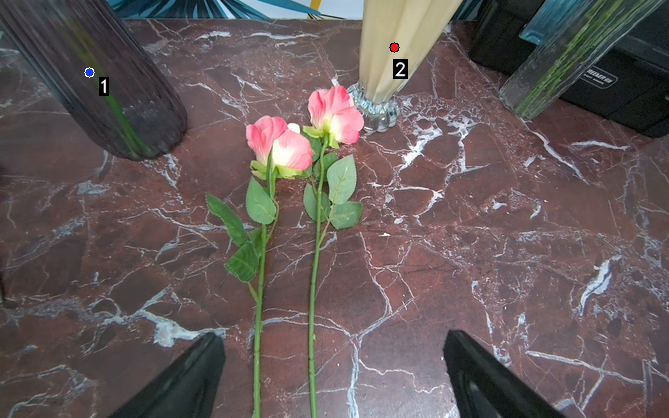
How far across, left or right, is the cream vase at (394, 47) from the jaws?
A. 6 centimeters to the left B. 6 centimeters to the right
B.

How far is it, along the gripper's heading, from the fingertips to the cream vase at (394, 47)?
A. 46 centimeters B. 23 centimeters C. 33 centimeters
B.

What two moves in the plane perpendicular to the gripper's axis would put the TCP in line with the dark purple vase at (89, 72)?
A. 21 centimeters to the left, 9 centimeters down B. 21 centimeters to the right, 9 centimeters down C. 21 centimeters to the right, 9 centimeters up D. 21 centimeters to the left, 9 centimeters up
D.

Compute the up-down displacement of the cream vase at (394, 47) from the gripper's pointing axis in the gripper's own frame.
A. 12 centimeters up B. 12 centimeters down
A.

